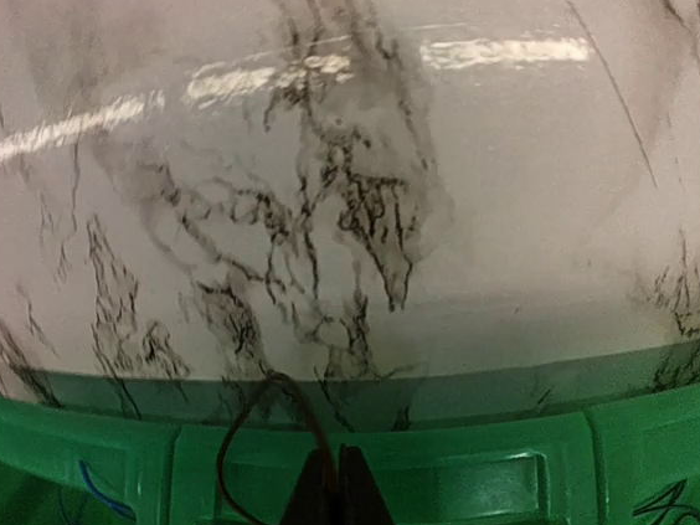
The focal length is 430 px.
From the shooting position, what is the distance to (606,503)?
8.7cm

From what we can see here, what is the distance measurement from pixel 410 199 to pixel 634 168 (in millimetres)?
66

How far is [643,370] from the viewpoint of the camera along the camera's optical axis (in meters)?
0.13

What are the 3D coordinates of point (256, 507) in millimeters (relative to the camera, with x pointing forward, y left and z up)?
(105, 25, -69)

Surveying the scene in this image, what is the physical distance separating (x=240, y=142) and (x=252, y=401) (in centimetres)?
9.0

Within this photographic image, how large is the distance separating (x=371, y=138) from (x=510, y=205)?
4.1 cm

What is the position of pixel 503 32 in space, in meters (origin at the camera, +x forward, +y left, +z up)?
(0.091, -0.038, 0.056)

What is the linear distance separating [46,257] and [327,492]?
127mm

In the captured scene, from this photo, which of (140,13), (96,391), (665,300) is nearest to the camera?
(140,13)

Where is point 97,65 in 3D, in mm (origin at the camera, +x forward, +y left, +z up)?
(100, 73, 57)

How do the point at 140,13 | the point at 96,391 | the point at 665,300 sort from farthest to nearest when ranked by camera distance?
1. the point at 96,391
2. the point at 665,300
3. the point at 140,13

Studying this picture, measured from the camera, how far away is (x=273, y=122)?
0.345 ft

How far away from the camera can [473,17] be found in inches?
3.55

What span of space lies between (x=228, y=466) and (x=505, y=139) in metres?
0.12

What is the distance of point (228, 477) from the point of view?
108mm

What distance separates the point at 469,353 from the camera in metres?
0.13

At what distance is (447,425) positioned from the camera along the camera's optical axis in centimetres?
14.1

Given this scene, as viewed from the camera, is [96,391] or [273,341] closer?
[273,341]

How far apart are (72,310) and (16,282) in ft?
0.10

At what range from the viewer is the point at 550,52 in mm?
91

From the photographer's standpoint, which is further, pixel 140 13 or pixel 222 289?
pixel 222 289

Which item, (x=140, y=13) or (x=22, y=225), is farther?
(x=22, y=225)

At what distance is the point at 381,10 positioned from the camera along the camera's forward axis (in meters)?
0.09
